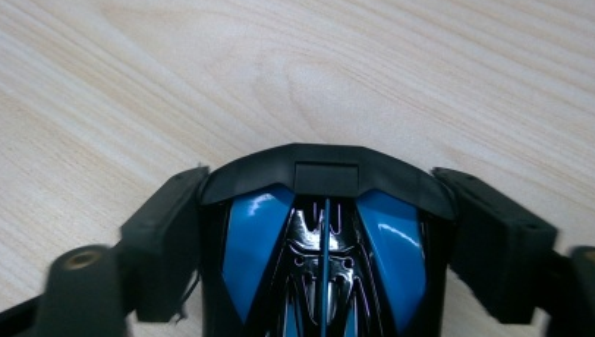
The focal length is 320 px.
Which is the more distant of point x=170, y=163 and point x=411, y=296? Answer: point x=170, y=163
I'd like the distance from the camera to point x=244, y=81. (Unit: inches) Answer: 5.1
quick q: point x=485, y=115 farther from cam than point x=331, y=268? True or false? Answer: true
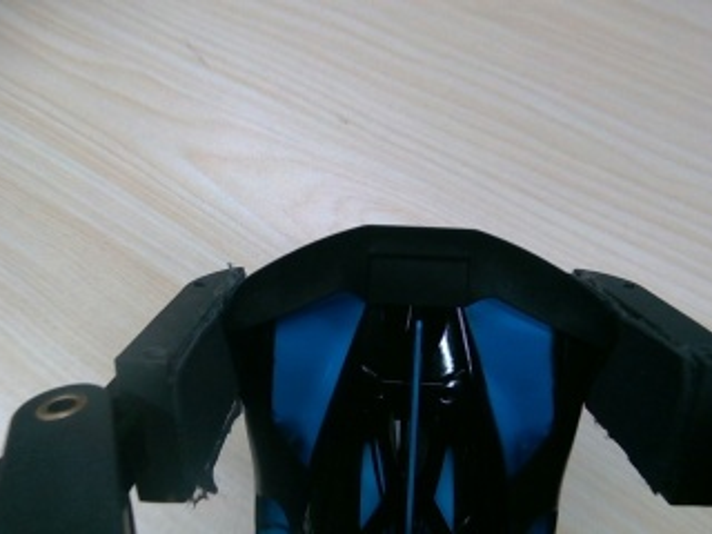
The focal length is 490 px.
Which is the more distant of point x=530, y=63 and point x=12, y=503? Answer: point x=530, y=63
I'd like the distance from the camera to point x=606, y=145. (Unit: inches) Answer: 9.4
quick q: point x=693, y=312 farther from cam than point x=221, y=410? True or false? Answer: true
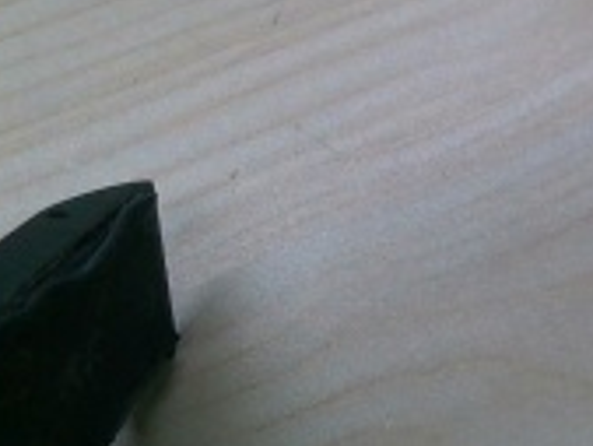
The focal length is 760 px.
I'd like the distance from the camera to point x=26, y=233. (Unit: inches) Answer: 3.2
quick q: point x=124, y=335 farther from cam than point x=387, y=103? True or false? Answer: false
